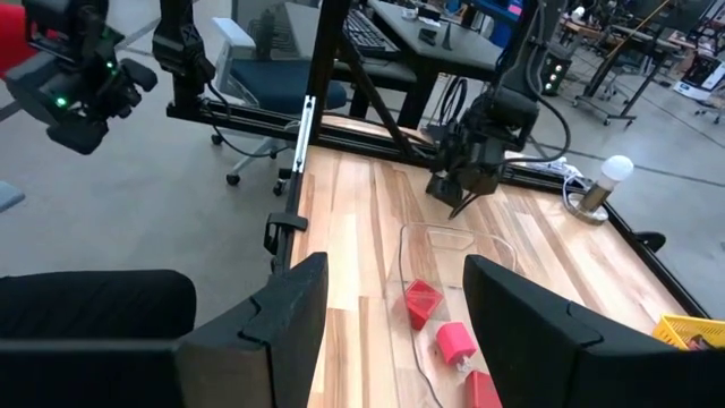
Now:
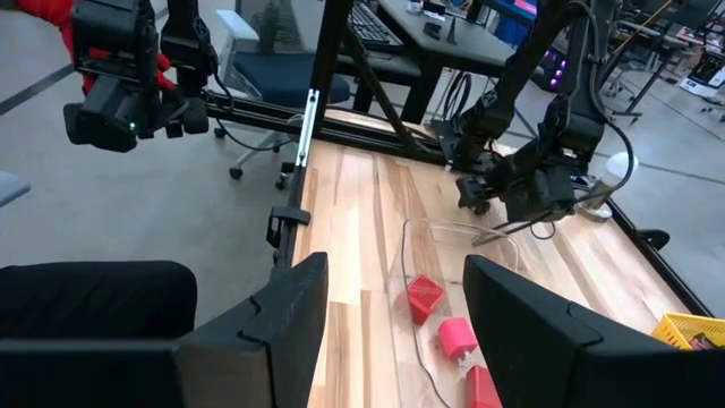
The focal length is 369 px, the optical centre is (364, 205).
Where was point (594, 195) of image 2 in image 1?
[589, 197]
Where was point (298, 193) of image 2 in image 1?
[295, 199]
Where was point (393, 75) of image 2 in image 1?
[389, 81]
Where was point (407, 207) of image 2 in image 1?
[404, 212]
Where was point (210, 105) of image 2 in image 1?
[206, 112]
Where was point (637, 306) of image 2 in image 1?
[634, 308]
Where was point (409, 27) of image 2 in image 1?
[404, 33]
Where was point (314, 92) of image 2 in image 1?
[310, 98]
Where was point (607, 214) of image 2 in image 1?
[603, 217]
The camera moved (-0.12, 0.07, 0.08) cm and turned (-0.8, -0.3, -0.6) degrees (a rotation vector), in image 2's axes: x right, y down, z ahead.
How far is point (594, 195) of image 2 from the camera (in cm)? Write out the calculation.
Match in image 1: (589, 197)
Lens distortion: small
With the camera's turn undone = (589, 197) rotated by (0.8, 0.3, 0.6) degrees = (592, 194)
Parallax in x = 592 − 594 = -2 px, too small to triangulate
Depth ≈ 82.6 cm
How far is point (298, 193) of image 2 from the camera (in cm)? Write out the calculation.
Match in image 1: (295, 199)
Lens distortion: small
With the camera's turn undone = (295, 199) rotated by (0.8, 0.3, 0.6) degrees = (297, 193)
Parallax in x = 297 − 298 = -1 px, too small to triangulate
Depth ≈ 64.1 cm
